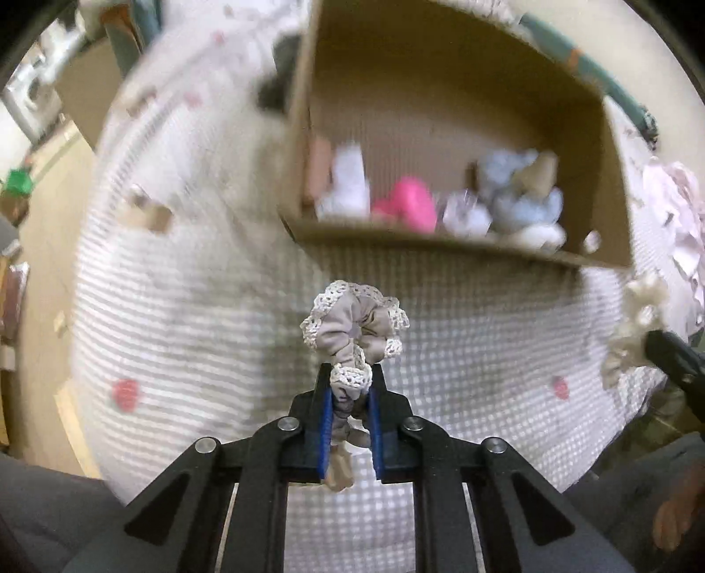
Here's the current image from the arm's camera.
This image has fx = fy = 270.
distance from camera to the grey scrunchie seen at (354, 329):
11.6cm
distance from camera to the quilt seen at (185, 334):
14.6cm
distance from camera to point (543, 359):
17.6cm
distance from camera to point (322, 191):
16.9cm
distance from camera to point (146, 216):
15.7cm
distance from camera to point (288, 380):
14.8cm
